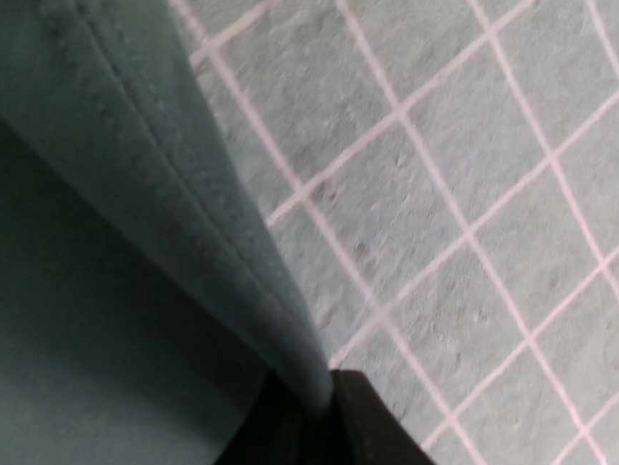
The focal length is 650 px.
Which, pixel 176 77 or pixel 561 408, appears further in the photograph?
pixel 561 408

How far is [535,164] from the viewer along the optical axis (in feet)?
0.736

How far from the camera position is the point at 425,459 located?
0.083 metres

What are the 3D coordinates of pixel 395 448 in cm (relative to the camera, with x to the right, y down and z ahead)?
(1.1, 2.9, 8.6)

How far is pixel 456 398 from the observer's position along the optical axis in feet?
0.730

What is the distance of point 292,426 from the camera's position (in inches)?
3.67

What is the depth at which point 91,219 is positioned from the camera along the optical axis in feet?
0.531

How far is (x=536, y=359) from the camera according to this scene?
236mm

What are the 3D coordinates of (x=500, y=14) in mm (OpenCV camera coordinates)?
(60, -69, 210)

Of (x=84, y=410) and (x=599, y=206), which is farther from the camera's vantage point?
(x=599, y=206)

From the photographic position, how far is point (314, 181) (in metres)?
0.191

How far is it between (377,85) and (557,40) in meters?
0.070

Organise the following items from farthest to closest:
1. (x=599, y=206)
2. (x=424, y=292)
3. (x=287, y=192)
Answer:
1. (x=599, y=206)
2. (x=424, y=292)
3. (x=287, y=192)

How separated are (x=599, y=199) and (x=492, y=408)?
8.5 cm

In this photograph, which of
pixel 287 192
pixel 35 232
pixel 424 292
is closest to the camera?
pixel 35 232

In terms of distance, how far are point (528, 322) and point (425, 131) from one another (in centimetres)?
8.0

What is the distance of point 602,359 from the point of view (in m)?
0.249

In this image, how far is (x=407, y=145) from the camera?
0.202 m

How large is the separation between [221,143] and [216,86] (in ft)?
0.051

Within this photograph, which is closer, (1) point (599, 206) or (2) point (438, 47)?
(2) point (438, 47)

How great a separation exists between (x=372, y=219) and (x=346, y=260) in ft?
0.049

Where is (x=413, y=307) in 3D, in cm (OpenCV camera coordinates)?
(3.3, 2.4, 21.1)

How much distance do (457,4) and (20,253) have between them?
0.145 m
